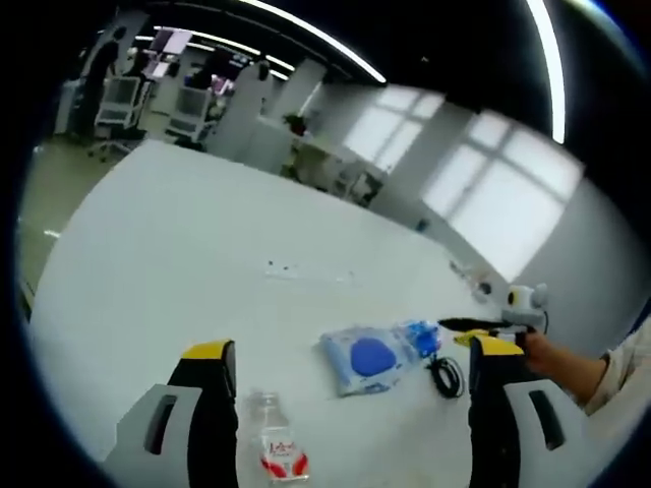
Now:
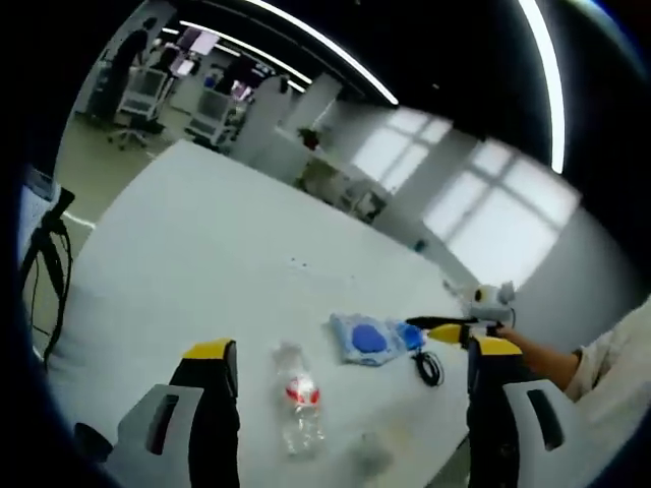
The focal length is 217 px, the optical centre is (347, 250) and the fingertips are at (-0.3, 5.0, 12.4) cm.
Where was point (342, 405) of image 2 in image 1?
[341, 451]
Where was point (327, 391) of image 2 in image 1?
[320, 436]
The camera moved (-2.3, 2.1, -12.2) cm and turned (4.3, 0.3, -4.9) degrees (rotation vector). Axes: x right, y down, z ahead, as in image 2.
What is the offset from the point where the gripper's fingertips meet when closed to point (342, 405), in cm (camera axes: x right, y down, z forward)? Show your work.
Same point in image 1: (341, 451)
Lens distortion: too large to triangulate
Depth by eye ≈ 29.4 cm
Right of the camera ≈ -0.8 cm
Down from the camera ≈ 25.7 cm
Offset = (right, down, depth) - fingertips = (-0.8, 25.7, 29.4) - (-0.3, 5.0, 12.4) = (-0.5, 20.7, 17.0) cm
Between the fingers? no
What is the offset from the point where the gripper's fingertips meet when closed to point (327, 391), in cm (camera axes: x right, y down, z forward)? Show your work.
Same point in image 1: (320, 436)
Lens distortion: too large to triangulate
Depth by eye ≈ 30.1 cm
Right of the camera ≈ -3.3 cm
Down from the camera ≈ 23.2 cm
Offset = (right, down, depth) - fingertips = (-3.3, 23.2, 30.1) - (-0.3, 5.0, 12.4) = (-3.0, 18.2, 17.7) cm
Between the fingers? no
